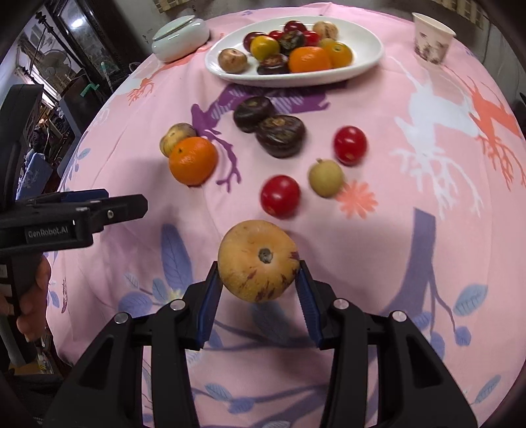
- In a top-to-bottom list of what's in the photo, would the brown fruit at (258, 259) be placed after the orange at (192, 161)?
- Yes
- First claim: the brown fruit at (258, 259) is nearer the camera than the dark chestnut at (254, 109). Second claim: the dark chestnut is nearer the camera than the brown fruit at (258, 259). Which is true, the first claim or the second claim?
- The first claim
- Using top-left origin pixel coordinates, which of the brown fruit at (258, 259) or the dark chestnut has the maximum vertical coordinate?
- The brown fruit
